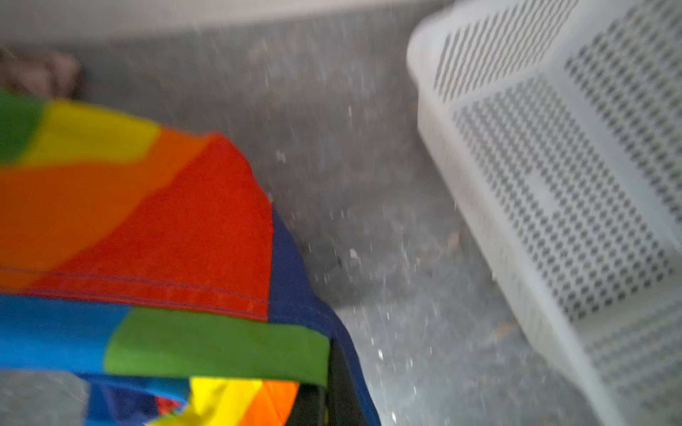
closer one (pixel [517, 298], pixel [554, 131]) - Pixel [517, 298].
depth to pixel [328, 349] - 8.4 centimeters.
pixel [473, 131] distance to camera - 29.2 centimeters.
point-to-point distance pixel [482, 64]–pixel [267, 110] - 26.7 centimeters.
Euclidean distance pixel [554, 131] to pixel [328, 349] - 36.9 centimeters.
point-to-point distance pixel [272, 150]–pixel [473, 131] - 24.9 centimeters.
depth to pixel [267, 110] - 30.5 centimeters.
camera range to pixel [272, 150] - 29.5 centimeters.
